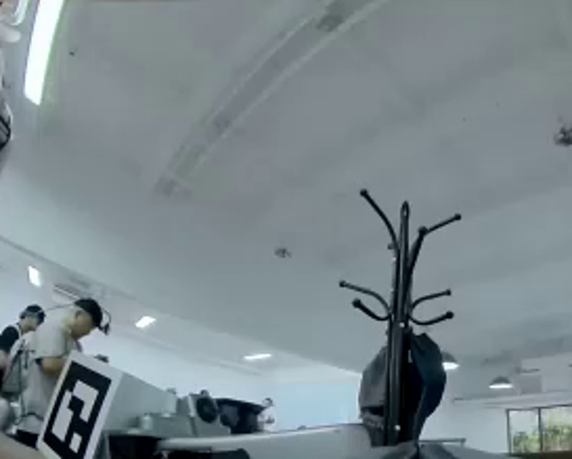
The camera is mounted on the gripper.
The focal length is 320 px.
Question: Measured from the camera, is the coat stand near (399, 334) farther than point (126, 355)?
Answer: nope

Question: Measured from the camera, is point (466, 277) farther than point (218, 118)?
Answer: yep

Question: Measured from the camera, is point (466, 183) farther than point (221, 286)?
Answer: nope

Question: Measured from the camera, is point (371, 229) farther than point (533, 130)?
Answer: yep

Question: Taking depth into account, what's the distance between point (218, 118) and the coat stand near (399, 334)?
Answer: approx. 9.8 feet

Question: Next, the distance between point (126, 355) and point (466, 183).
Answer: approx. 24.9 feet

Question: Can you estimate how far point (371, 229) is from point (466, 277)?
Answer: approx. 5.6 feet

